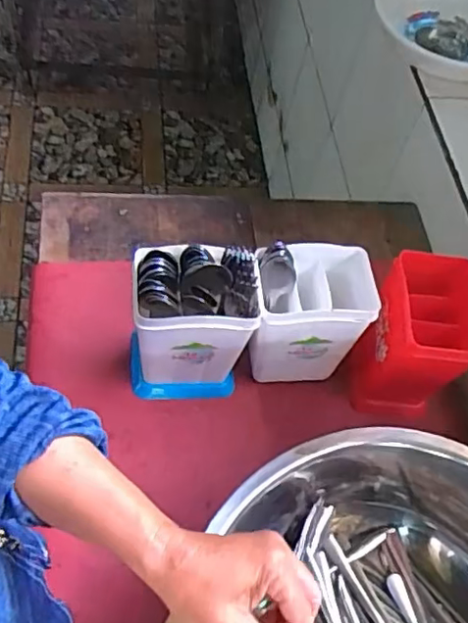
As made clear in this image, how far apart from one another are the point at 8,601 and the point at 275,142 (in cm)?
161.9

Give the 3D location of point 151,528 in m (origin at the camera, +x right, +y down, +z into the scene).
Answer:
(-0.049, 0.128, 0.343)

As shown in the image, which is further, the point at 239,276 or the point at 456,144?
the point at 456,144

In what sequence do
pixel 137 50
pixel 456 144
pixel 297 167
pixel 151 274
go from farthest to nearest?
pixel 137 50 > pixel 297 167 > pixel 456 144 > pixel 151 274

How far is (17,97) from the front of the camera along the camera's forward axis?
1780 millimetres

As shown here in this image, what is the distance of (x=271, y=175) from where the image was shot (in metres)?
1.790

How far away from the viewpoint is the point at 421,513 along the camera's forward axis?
580mm

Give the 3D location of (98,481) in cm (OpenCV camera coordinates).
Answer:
(-8.3, 10.4, 35.7)

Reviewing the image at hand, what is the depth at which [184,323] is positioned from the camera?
55.9 cm

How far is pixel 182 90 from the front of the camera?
1.926 m

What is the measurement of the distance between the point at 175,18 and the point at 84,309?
168.9 centimetres

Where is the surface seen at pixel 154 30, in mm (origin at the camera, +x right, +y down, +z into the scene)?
(-274, -961, 2094)

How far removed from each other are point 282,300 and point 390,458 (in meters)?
0.199

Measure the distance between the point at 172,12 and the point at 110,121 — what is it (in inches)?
22.28

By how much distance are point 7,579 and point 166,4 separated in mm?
2108

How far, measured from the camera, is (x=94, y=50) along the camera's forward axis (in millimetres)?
1991

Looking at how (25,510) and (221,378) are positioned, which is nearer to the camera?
(25,510)

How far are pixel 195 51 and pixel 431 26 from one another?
1.280m

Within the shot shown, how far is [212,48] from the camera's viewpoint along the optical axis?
205.8cm

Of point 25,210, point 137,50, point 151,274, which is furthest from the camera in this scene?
point 137,50

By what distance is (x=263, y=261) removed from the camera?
23.93 inches

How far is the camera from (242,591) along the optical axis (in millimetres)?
325

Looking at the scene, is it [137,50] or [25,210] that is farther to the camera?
[137,50]
